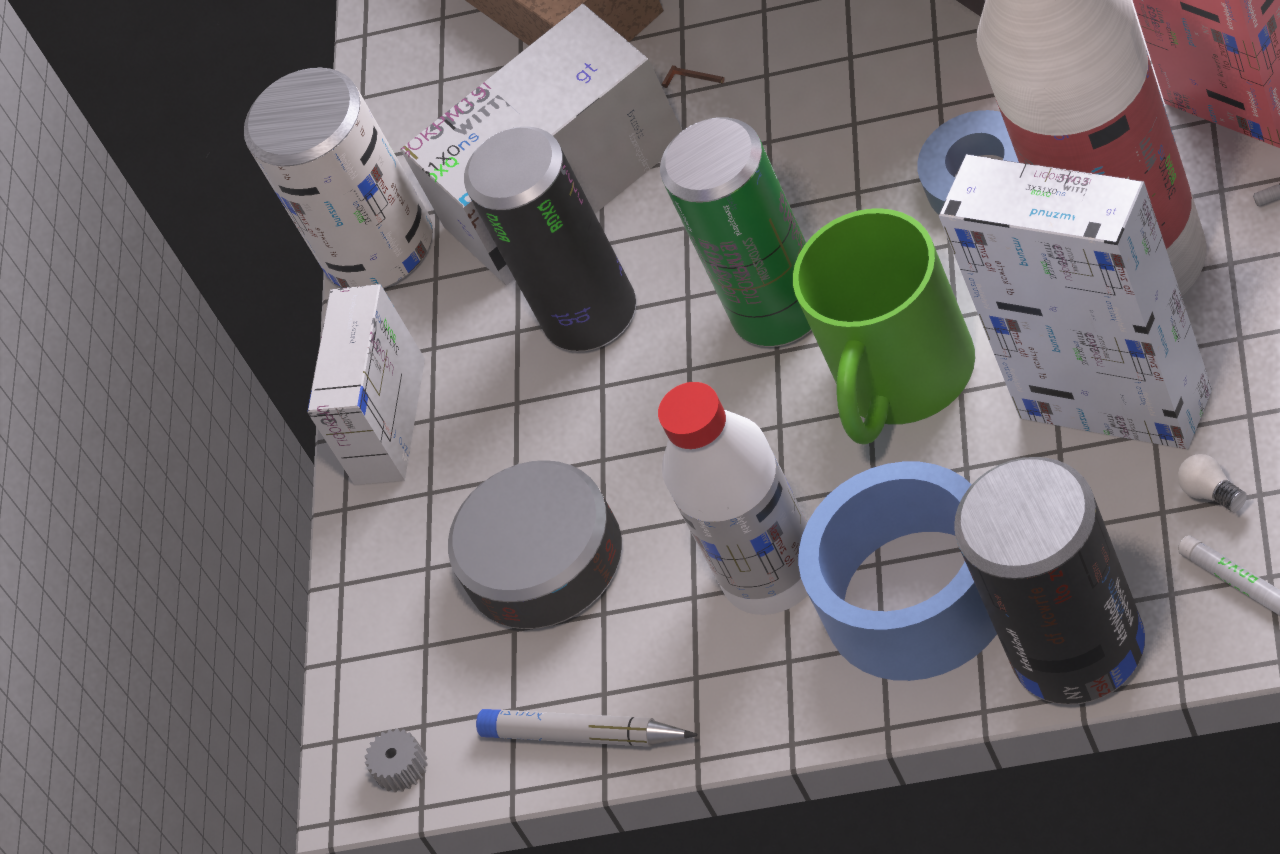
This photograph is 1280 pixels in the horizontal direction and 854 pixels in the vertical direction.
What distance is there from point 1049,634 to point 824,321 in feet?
0.708

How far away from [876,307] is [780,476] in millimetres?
161

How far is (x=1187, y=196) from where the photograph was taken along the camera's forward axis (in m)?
1.954

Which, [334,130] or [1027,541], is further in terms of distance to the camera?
[334,130]

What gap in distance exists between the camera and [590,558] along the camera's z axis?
77.28 inches

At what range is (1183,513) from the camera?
1.908 m

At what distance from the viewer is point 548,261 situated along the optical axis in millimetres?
2014

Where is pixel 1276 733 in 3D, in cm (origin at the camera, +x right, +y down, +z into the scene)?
(47.4, 22.8, 291.3)

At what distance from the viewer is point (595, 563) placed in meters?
1.968

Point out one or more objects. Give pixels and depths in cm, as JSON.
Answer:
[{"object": "mug", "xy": [893, 347], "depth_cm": 193.9}, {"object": "can", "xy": [1050, 580], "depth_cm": 177.6}]

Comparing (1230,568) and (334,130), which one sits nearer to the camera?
(1230,568)

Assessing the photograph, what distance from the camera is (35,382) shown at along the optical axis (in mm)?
2662

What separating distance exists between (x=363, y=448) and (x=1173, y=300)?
442 mm

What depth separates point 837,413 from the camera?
200.7 centimetres

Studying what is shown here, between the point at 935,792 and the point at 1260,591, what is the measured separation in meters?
1.135

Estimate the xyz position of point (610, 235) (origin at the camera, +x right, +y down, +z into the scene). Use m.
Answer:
(-0.016, -0.104, 2.123)

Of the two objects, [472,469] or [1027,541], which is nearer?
[1027,541]

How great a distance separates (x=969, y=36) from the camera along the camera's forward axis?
212.6 centimetres
